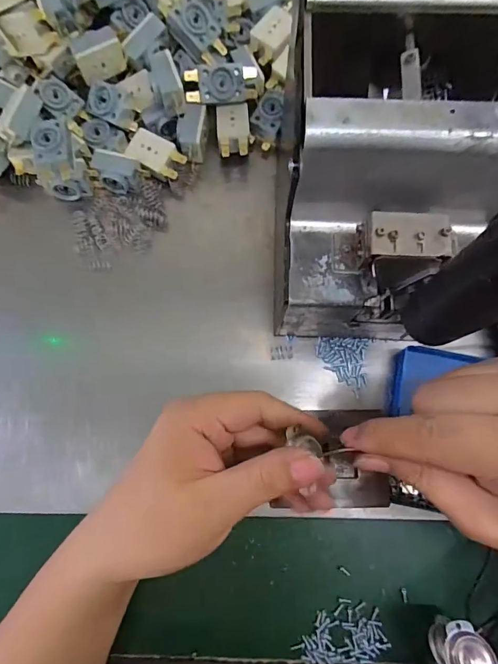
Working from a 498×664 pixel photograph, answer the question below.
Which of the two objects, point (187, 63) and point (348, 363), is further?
point (187, 63)

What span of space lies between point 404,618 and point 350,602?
0.133ft

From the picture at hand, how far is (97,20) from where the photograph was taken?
34.6 cm

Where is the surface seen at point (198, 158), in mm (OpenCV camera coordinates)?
(-44, -149, 350)

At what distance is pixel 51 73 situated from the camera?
13.06 inches

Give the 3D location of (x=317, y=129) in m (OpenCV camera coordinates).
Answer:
(0.032, -0.093, 0.189)

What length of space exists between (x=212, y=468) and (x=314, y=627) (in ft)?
0.597

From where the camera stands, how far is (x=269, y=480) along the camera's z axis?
0.183 metres

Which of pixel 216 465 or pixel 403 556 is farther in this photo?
pixel 403 556

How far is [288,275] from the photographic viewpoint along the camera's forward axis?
9.43 inches

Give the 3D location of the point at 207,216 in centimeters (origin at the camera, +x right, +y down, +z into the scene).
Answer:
(-3.7, -10.0, 35.0)

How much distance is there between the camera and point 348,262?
239mm

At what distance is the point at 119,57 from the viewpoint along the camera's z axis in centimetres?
33.7

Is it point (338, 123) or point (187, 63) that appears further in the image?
point (187, 63)

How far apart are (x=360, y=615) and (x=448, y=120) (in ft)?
1.045

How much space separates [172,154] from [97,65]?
9.5 centimetres

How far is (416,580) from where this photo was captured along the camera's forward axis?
11.13 inches

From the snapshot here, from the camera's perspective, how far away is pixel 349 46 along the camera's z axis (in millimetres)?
258

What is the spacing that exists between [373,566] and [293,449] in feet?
0.578

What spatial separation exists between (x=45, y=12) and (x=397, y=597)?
0.510 meters

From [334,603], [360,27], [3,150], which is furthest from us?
[3,150]

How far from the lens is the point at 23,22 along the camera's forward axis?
31.9cm

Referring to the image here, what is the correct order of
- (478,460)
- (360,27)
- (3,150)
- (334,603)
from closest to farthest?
(478,460) → (360,27) → (334,603) → (3,150)
